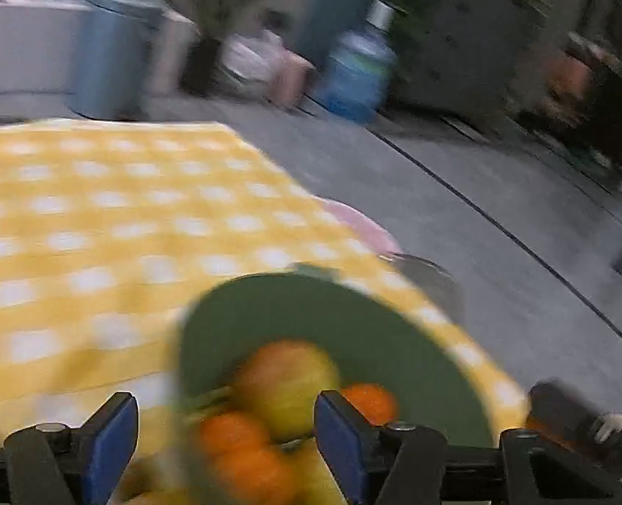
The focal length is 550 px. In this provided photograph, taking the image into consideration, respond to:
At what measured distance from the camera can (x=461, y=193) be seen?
231.0cm

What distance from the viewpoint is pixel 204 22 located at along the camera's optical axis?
6.532 ft

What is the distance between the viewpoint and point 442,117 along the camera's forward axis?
3.46 m

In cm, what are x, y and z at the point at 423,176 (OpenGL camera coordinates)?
(48.0, 32.3, -228.1)

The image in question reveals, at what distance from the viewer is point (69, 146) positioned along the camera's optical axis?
544 mm

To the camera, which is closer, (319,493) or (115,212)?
(319,493)

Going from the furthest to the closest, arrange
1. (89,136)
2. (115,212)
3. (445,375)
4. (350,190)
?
(350,190)
(89,136)
(115,212)
(445,375)

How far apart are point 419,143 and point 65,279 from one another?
99.41 inches

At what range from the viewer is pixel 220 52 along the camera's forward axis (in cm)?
206.0

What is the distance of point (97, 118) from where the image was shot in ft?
5.23

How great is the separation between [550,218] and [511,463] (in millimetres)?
2825

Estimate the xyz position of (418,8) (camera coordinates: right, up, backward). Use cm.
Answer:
(58.6, 124.6, -258.5)

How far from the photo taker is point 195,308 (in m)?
0.29

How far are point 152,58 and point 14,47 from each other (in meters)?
0.45

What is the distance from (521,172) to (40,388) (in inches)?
129.23

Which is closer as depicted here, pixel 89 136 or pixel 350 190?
pixel 89 136

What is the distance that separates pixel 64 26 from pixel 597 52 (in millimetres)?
4785

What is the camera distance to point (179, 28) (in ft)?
5.86

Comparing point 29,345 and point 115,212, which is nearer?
point 29,345

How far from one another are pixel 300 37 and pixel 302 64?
420 millimetres

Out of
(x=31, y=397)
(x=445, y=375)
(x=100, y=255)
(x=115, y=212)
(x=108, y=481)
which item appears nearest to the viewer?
(x=108, y=481)

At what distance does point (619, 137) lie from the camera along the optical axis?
16.136ft

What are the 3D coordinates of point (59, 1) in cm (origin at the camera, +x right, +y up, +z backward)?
(-78.3, 83.3, -150.5)
